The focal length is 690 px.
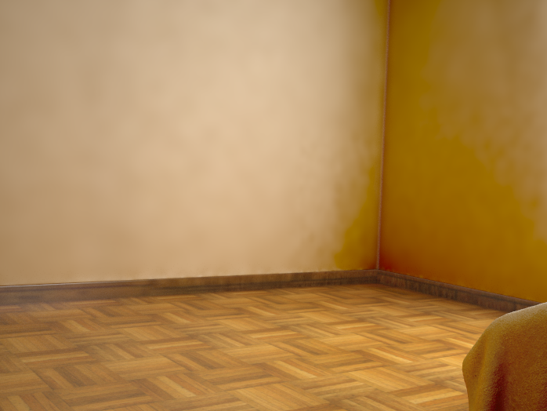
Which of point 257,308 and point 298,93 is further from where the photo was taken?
point 298,93

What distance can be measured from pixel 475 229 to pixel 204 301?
5.97 feet

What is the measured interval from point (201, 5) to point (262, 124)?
35.4 inches

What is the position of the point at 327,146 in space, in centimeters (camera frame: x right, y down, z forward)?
(40, -43, 502)

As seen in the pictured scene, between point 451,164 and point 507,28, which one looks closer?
point 507,28

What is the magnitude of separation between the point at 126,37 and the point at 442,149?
2279 millimetres

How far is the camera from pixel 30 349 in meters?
2.97

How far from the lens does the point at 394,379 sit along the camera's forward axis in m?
2.80

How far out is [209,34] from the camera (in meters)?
4.41

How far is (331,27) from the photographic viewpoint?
4973 millimetres

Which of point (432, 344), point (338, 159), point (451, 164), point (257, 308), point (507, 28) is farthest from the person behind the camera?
point (338, 159)

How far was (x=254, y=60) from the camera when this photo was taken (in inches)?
182

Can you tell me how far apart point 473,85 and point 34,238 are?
2.92 metres

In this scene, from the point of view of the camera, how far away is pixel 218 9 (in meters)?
4.43

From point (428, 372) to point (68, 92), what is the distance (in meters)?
2.45

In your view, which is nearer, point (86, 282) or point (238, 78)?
point (86, 282)

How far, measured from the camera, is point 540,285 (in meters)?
4.19

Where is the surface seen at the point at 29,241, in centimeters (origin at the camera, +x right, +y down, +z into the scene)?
(-133, 19, 390)

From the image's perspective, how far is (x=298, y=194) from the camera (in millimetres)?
4898

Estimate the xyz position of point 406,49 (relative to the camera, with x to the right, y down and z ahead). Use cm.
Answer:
(101, -117, 512)

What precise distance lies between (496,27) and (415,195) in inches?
52.5

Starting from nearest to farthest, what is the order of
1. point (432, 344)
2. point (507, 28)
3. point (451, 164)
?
point (432, 344)
point (507, 28)
point (451, 164)

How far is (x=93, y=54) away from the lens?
13.1ft
